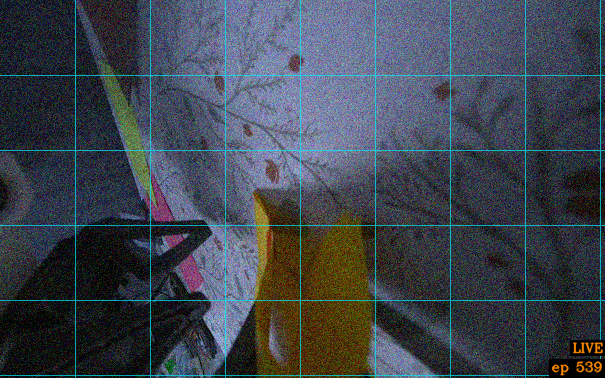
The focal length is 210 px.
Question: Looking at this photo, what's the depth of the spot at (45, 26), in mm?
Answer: About 395 mm.

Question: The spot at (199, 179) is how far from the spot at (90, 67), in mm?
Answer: About 500 mm.

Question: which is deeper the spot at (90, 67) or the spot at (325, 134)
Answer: The spot at (90, 67).

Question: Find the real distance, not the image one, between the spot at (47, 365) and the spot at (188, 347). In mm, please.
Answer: About 74 mm.

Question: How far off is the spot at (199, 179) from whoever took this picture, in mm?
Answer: About 185 mm.

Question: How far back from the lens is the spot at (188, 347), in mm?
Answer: About 83 mm.

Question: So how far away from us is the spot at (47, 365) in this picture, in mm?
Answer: About 96 mm.

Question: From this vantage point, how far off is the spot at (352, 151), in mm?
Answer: About 70 mm.

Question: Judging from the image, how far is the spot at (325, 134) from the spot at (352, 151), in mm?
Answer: About 12 mm.

